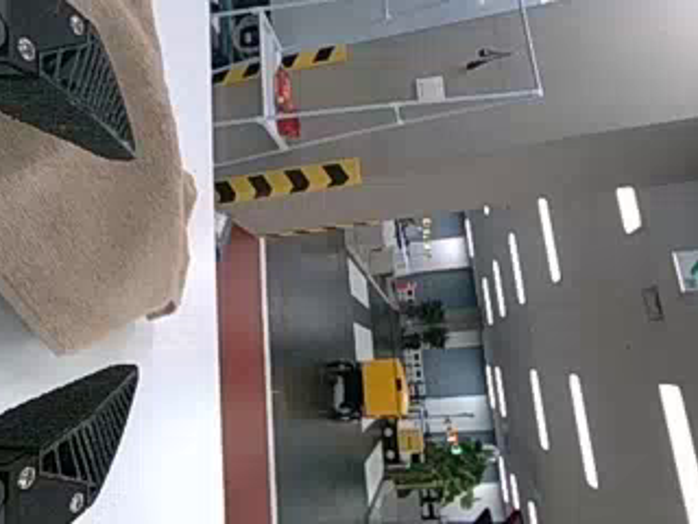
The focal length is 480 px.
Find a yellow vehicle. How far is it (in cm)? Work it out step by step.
Pixel: (369, 383)
Edges: (368, 361), (368, 415)
Apparent size = 415 - 361 = 54 px
Actual size ≈ 52.0 cm
Depth = focal length × actual size / apparent size = 480 × 52.0 / 54 = 462.2 cm
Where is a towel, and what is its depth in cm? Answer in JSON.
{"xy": [64, 219], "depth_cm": 23.7}
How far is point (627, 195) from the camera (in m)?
3.734
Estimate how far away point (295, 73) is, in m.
2.384
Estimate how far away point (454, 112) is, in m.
2.038
